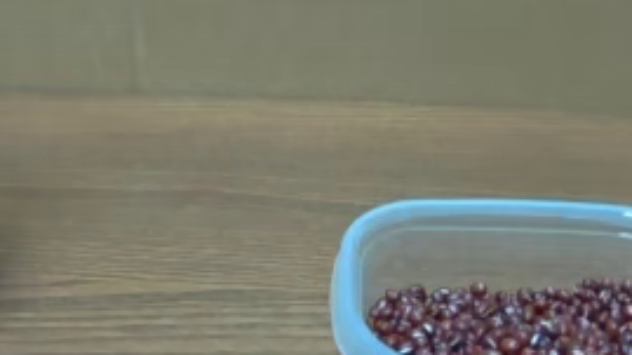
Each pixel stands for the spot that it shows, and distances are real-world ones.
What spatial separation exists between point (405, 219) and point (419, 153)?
0.211m

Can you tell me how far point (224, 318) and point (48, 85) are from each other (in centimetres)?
34.4

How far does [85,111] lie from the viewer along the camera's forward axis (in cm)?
60.9

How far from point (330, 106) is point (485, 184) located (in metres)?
0.158

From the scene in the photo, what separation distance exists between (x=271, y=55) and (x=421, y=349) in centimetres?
36.0

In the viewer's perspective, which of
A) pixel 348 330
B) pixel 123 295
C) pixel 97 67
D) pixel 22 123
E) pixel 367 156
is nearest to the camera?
pixel 348 330

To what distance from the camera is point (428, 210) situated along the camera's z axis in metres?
0.348

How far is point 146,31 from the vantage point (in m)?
0.614

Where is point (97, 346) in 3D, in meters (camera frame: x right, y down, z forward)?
(-0.106, 0.082, 0.374)

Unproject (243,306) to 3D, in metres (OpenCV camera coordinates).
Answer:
(-0.038, 0.066, 0.401)

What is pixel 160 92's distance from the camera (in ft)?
2.095

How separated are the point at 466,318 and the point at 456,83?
0.325 m

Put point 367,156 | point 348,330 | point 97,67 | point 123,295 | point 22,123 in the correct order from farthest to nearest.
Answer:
point 97,67
point 22,123
point 367,156
point 123,295
point 348,330

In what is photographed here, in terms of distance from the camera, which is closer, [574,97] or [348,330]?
[348,330]

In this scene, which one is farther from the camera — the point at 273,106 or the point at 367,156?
the point at 273,106

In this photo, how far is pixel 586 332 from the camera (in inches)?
12.77

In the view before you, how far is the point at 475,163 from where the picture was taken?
54.1cm

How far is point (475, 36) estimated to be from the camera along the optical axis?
599 mm

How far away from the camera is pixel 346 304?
29.0 centimetres

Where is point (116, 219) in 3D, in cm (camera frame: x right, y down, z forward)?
(-12.3, 2.6, 47.0)

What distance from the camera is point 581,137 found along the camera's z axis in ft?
1.890

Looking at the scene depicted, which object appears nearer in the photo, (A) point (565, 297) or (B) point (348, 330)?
(B) point (348, 330)

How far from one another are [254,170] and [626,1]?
0.310 meters
